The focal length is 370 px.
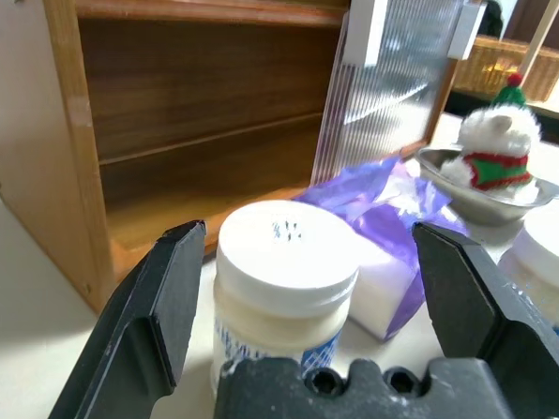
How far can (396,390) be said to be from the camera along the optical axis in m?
0.064

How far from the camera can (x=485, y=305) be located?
0.073 metres

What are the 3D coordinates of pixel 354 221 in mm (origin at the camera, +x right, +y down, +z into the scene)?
(43, 7, 214)

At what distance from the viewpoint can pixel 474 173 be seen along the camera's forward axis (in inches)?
14.56

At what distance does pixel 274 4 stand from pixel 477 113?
0.846 feet

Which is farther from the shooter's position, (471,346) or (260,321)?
(260,321)

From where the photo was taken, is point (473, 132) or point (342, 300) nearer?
point (342, 300)

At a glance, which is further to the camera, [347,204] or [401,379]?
[347,204]

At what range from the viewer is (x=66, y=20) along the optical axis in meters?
0.140

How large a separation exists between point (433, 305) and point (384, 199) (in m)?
0.145

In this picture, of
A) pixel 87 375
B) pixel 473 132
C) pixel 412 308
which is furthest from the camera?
pixel 473 132

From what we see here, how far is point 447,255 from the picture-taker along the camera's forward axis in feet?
0.298

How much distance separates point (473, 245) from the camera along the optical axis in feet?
0.285

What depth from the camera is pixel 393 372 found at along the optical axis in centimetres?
6.3

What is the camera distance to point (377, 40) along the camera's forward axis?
27.8 cm

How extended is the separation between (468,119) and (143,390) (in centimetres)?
40.2

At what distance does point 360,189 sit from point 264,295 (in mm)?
138

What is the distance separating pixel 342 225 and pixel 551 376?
103 mm

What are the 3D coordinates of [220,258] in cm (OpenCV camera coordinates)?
(-2.1, 1.8, 13.6)

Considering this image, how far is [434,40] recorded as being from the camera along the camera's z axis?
41.9 centimetres

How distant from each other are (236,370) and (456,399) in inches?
1.39

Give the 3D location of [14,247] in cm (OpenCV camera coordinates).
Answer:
(-18.6, 2.7, 26.0)

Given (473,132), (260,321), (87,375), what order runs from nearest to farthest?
(87,375) → (260,321) → (473,132)
